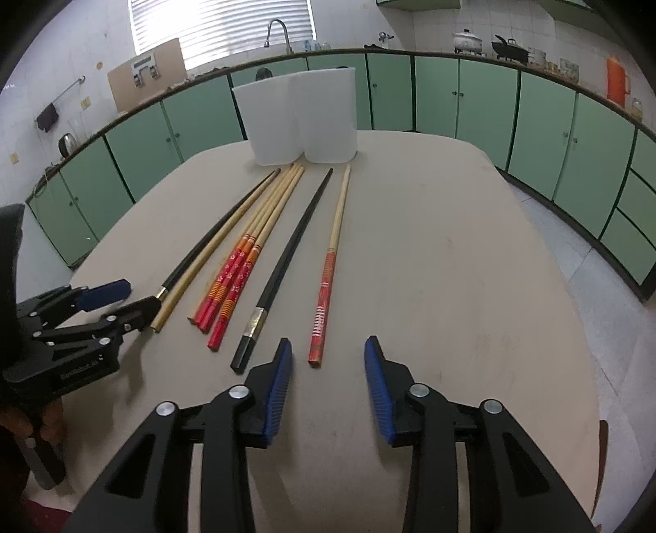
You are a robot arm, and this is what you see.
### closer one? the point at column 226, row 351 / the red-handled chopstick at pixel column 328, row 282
point at column 226, row 351

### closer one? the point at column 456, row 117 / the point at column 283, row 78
point at column 283, row 78

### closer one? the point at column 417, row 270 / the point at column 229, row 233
point at column 417, row 270

